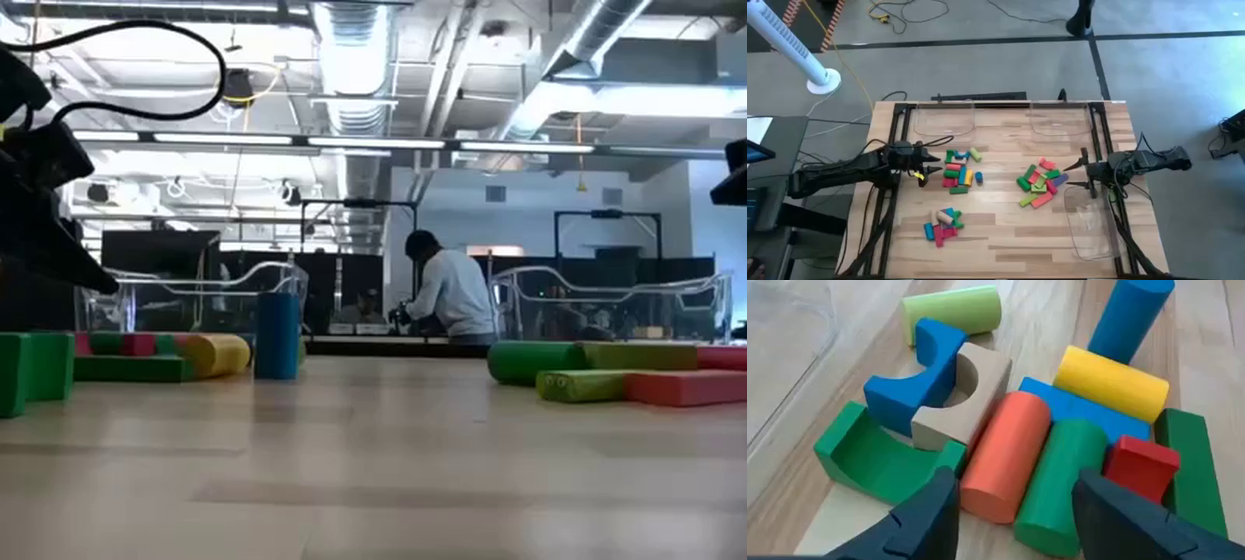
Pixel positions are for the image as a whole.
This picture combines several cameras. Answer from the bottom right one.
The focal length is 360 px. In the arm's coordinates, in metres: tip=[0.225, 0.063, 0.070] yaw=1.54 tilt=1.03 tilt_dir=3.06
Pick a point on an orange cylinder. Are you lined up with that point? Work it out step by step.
Orange cylinder: pixel (1006, 454)
Spot straight below the gripper: (994, 556)
Offset right in the picture ≈ 0.003 m
Offset up in the picture ≈ 0.034 m
Picture right, in the arm's axes = (cos(yaw), sin(yaw)) = (cos(1.54), sin(1.54)) = (0.031, 1.000)
Picture up, in the arm's axes = (-sin(yaw), cos(yaw)) = (-1.000, 0.031)
Move = offset right * picture right + offset up * picture up = 0.003 * (0.031, 1.000) + 0.034 * (-1.000, 0.031) = (-0.034, 0.004) m
New position = tip + move = (0.225, 0.063) + (-0.034, 0.004) = (0.191, 0.067) m
Distance to move = sqrt((-0.034)^2 + 0.004^2) = 0.034 m
Lined up (within 0.02 m)? 0.034 >= 0.02, so no
